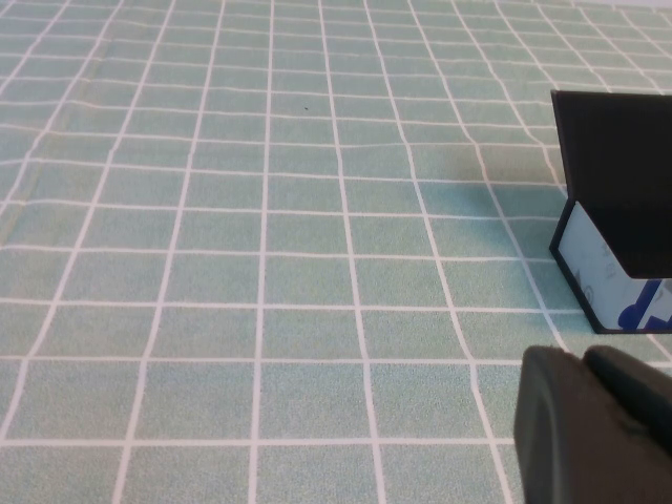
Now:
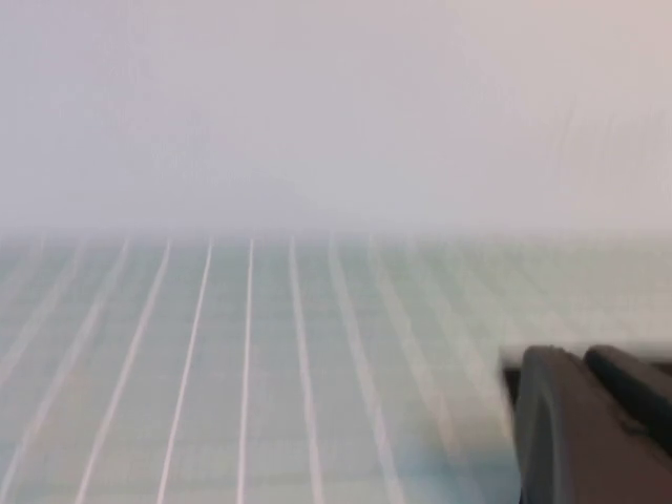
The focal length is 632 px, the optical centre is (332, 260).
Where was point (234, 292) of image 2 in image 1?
[263, 19]
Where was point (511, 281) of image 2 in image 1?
[574, 31]
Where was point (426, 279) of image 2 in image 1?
[479, 22]
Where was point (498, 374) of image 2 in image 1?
[548, 124]
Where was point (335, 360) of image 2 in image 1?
[371, 98]
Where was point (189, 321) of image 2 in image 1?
[213, 45]
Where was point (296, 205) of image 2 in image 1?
out of view
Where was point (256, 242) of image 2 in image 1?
out of view
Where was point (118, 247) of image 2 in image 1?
out of view
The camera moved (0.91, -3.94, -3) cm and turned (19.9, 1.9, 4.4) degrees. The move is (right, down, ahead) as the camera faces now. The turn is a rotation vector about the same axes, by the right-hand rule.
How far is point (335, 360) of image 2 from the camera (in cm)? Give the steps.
Match in image 1: (371, 98)
Lens distortion: small
Corrected for the turn = (371, 98) rotated by (-19.9, -1.9, -4.4) degrees = (345, 319)
Parallax in y = 319 − 360 = -41 px
Pixels from centre = 319 − 260 = 59 px
Depth = (focal length × move down − pixels from centre × move ahead) ÷ parallax = (632 × (-3.94) − 59 × (-3)) ÷ (-41) = (-2490.08 − (-177)) ÷ (-41) = -2313.08 ÷ (-41) = 56.4 cm
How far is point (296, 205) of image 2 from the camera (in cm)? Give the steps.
Match in image 1: out of view, so can't triangulate
Estimated depth ≈ 80.4 cm
